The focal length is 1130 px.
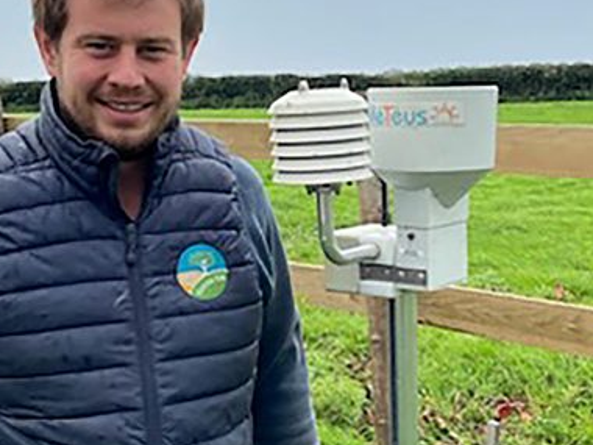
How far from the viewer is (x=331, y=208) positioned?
173cm

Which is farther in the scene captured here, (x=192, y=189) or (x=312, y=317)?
(x=312, y=317)

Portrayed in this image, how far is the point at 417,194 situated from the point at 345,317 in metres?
3.50

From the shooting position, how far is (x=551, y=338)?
2658 millimetres

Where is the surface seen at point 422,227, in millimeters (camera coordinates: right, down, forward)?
(198, 7, 1794)

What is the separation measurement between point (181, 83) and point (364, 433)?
258 cm

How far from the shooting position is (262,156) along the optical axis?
3.39 meters

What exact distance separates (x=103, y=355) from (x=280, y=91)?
20.3 m

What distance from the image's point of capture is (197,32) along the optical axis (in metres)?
1.44

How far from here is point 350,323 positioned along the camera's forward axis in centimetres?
510

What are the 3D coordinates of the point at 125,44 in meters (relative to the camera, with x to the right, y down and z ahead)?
(-0.20, -0.21, 1.33)

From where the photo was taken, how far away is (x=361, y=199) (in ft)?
9.02

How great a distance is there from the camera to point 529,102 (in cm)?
2259

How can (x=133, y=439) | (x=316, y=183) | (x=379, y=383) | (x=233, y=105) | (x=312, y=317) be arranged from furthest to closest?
(x=233, y=105)
(x=312, y=317)
(x=379, y=383)
(x=316, y=183)
(x=133, y=439)

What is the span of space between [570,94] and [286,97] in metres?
22.5

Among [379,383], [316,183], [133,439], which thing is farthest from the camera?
[379,383]

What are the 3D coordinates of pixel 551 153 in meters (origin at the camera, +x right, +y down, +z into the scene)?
(0.60, -0.16, 2.68)

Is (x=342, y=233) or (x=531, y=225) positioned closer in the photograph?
(x=342, y=233)

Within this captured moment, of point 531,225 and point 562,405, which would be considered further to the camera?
point 531,225

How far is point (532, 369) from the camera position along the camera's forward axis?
13.9ft

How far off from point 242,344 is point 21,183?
0.35 metres

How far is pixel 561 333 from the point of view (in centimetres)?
264

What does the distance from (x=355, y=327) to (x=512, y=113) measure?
12.7m
